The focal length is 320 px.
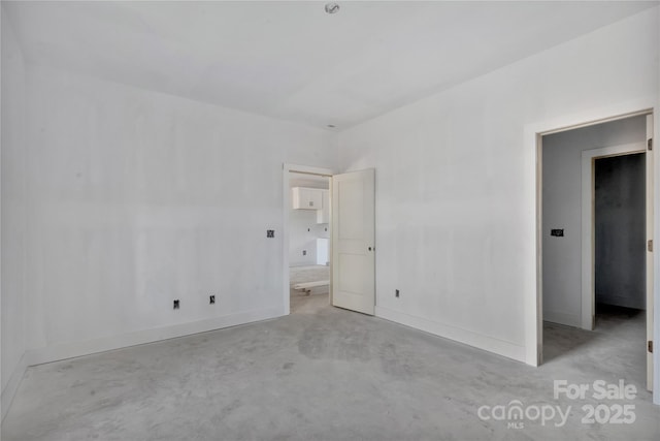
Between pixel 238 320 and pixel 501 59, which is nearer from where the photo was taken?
pixel 501 59

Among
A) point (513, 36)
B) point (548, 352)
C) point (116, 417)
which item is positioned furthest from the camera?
point (548, 352)

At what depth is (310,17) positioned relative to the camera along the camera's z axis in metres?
2.32

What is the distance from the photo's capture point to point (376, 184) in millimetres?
4539

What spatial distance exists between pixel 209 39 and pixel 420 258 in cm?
313

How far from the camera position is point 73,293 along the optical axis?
3168 millimetres

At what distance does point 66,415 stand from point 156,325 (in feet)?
4.72

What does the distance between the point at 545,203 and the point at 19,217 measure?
5617 millimetres

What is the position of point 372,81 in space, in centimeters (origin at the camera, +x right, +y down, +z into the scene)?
(45, -146, 338)

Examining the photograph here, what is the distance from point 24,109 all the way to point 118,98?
30.7 inches

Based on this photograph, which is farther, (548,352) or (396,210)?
(396,210)

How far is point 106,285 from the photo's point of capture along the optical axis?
3.32 meters

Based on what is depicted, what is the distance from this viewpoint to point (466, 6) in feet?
7.29

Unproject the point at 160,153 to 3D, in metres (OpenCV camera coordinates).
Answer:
(-1.94, -0.77, 3.67)

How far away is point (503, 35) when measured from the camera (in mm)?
2576

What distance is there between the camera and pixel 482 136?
3.31 meters

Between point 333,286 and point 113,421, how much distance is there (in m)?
3.41

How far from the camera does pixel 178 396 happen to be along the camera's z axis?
242 centimetres

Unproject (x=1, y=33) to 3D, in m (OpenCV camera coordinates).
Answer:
(-2.26, -1.28, 2.21)

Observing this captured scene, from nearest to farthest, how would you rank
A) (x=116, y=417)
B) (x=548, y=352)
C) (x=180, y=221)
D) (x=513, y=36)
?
(x=116, y=417), (x=513, y=36), (x=548, y=352), (x=180, y=221)

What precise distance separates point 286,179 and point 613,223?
17.4 feet

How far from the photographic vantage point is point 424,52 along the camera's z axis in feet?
9.20
